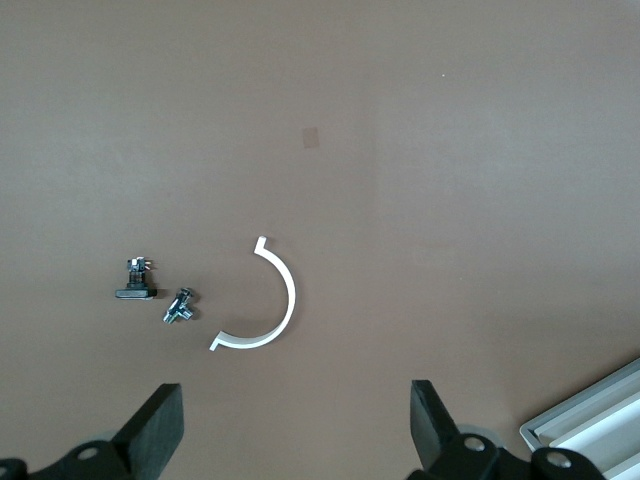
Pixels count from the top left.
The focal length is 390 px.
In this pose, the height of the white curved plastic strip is 0.6 inches.
